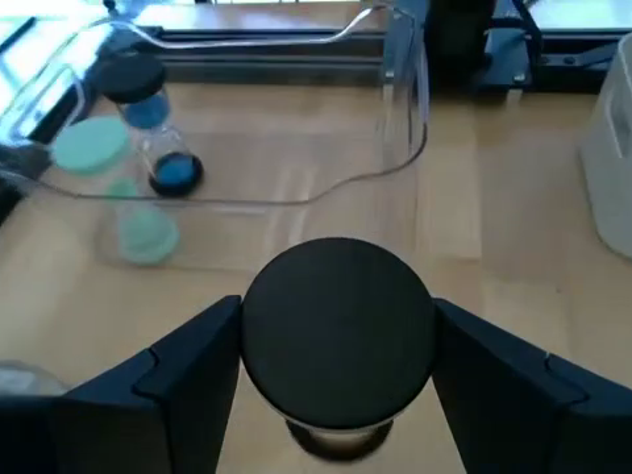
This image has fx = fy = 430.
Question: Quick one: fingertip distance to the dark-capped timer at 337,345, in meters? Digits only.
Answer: 0.016

